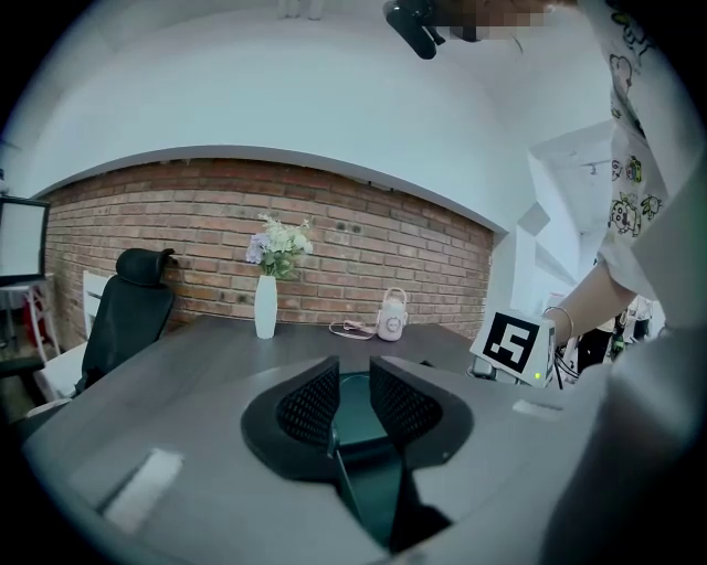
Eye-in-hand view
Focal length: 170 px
- How far does the camera sit from the surface at x=305, y=219 (millimetres)? Digits only.
= 656
- From the camera's point of view, is the surface at x=491, y=302 or the surface at x=350, y=388 farther away?
= surface at x=491, y=302
- what depth is the surface at x=249, y=179 at
(Unit: millimetres) Digits only.
= 569
- More than 390 mm between the camera and the surface at x=422, y=301? Answer yes or no.
= yes
- How far do you reckon the surface at x=350, y=388 is from the surface at x=223, y=360 (millimetres)? Digits only.
= 336
- how far is the surface at x=491, y=302 from the surface at x=458, y=200 in real life
(Unit: millimetres) Digits only.
= 795
